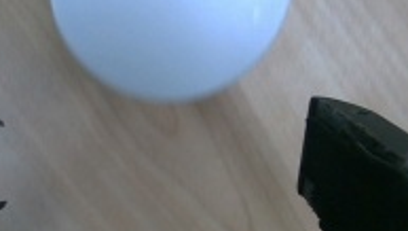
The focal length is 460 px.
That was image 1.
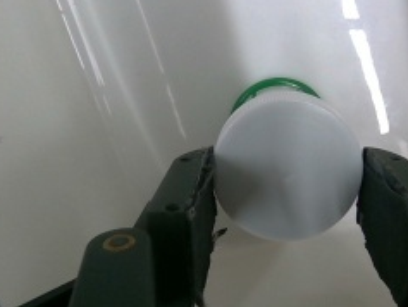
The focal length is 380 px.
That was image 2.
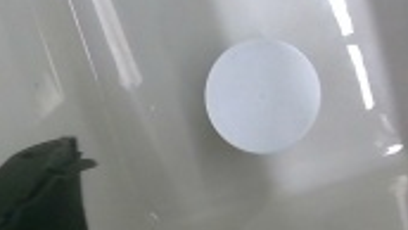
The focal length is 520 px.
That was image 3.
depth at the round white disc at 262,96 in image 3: 0.181 metres
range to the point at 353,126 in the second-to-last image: 0.144 metres
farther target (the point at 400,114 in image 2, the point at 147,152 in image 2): the point at 147,152 in image 2
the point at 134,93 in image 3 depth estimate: 0.237 metres
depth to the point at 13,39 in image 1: 0.121 metres
